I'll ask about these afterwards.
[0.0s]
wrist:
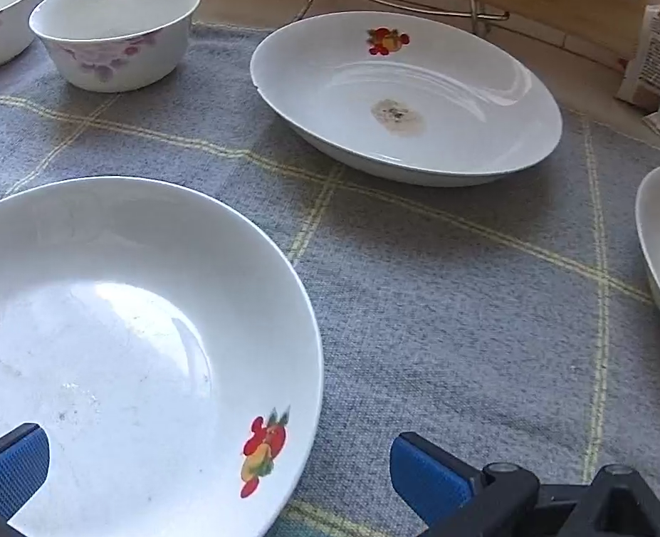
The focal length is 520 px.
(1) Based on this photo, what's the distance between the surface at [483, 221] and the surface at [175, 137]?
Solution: Approximately 0.174 meters
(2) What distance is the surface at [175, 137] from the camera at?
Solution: Approximately 0.286 meters
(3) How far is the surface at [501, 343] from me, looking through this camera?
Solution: Approximately 0.218 meters
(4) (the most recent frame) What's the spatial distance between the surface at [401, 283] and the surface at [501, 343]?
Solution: Approximately 0.051 meters
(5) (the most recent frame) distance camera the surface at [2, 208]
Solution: Approximately 0.197 meters
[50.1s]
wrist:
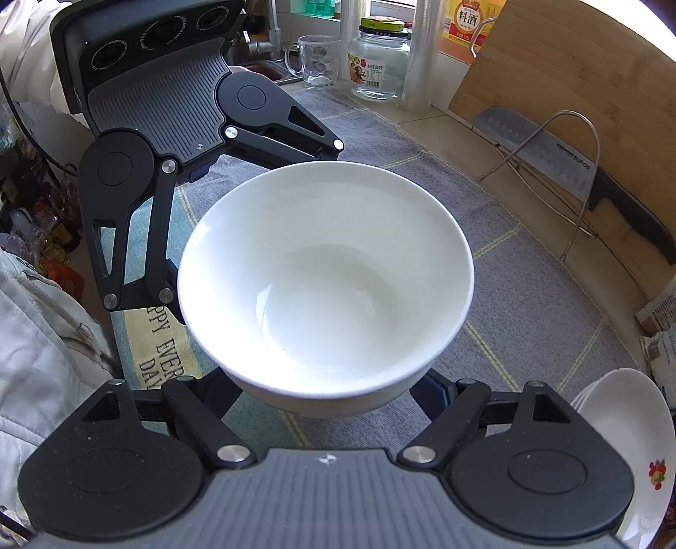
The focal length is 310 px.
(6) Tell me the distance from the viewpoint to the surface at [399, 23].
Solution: Approximately 0.360 meters
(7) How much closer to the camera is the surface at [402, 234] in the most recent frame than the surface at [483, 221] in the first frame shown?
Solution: 0.132 meters
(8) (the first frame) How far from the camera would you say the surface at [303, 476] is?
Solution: Approximately 0.172 meters
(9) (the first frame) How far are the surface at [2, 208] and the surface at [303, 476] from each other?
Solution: Approximately 0.168 meters
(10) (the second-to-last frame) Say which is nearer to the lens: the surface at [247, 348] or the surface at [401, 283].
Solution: The surface at [247, 348]
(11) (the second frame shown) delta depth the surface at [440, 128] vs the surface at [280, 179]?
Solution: Approximately 0.295 meters
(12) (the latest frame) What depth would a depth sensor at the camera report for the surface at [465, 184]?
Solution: Approximately 0.341 meters
